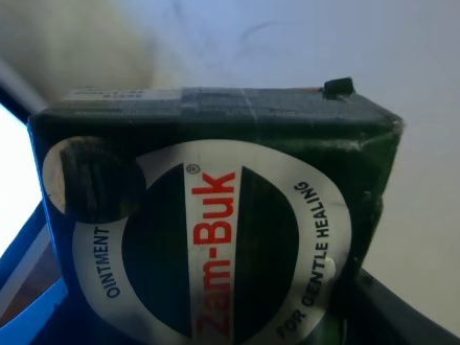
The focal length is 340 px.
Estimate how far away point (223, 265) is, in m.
0.067
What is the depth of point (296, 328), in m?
0.073
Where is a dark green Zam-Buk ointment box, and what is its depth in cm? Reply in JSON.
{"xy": [213, 184], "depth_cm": 6.2}
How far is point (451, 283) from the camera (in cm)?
23.8
